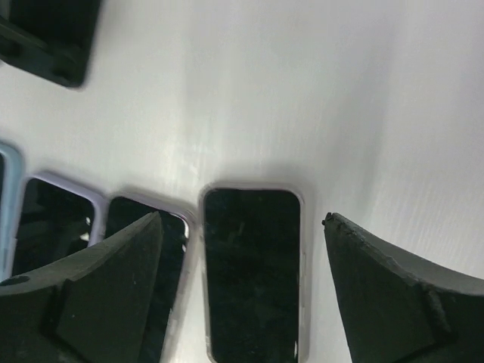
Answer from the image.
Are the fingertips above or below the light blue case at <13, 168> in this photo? Below.
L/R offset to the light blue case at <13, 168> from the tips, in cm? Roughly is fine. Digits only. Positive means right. -19
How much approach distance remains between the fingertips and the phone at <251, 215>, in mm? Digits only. 45
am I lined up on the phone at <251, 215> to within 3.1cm No.
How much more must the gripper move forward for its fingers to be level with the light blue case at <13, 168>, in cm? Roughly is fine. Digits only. 9
